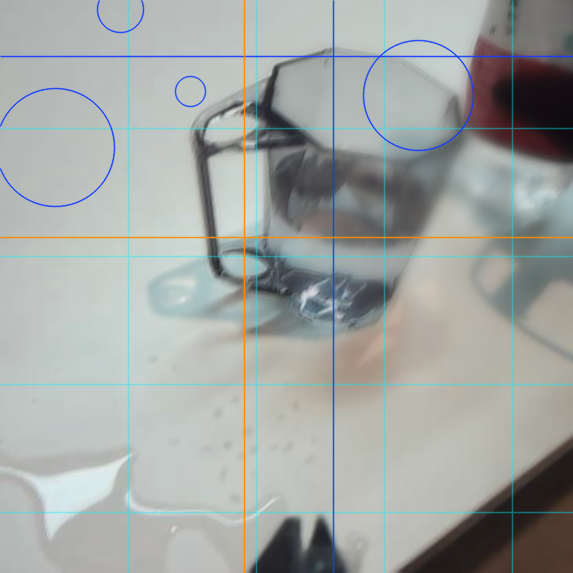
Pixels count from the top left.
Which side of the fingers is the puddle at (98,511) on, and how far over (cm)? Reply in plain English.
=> It's 8.8 cm left.
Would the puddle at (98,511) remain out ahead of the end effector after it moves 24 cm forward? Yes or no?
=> No.
